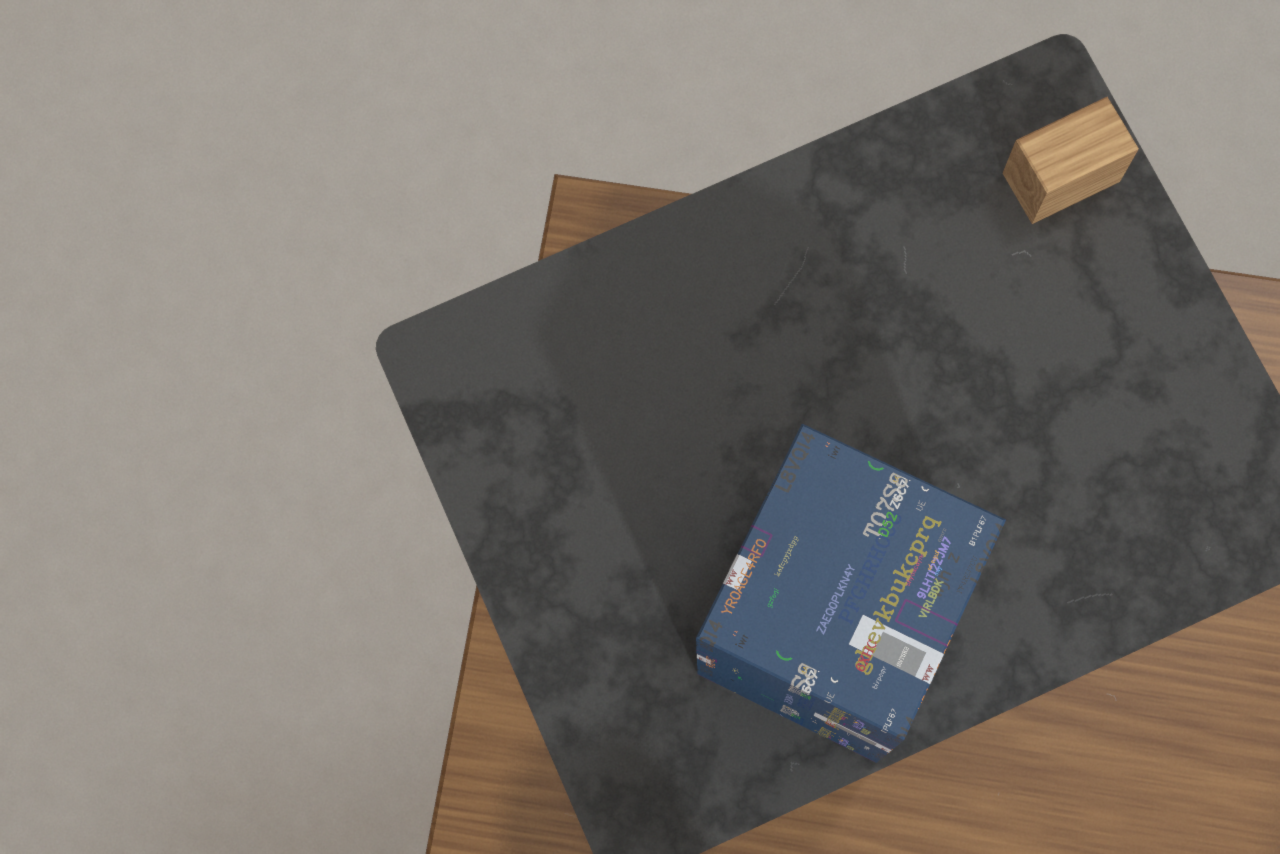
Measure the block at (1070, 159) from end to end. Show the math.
Actual size ~ 4.8 cm
Endpoints: (1011, 188), (1127, 132)
Apparent size = sqrt((1127 - 1011)**2 + (188 - 132)**2) = 129 px
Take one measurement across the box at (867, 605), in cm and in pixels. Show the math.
Actual size ~ 7.1 cm
Endpoints: (742, 545), (947, 644)
Apparent size = sqrt((947 - 742)**2 + (644 - 545)**2) = 228 px
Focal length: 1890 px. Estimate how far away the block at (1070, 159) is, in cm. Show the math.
Distance = focal length * actual size / apparent size = 1890 * 4.8 / 129 = 70.3 cm
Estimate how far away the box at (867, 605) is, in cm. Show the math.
Distance = focal length * actual size / apparent size = 1890 * 7.1 / 228 = 58.9 cm
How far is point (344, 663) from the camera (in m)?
1.436
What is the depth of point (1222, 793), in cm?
67.2
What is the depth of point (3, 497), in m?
1.477
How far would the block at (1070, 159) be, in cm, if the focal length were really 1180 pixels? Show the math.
Distance = focal length * actual size / apparent size = 1180 * 4.8 / 129 = 43.9 cm
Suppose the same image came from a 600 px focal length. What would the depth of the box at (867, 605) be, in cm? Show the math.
Distance = focal length * actual size / apparent size = 600 * 7.1 / 228 = 18.7 cm
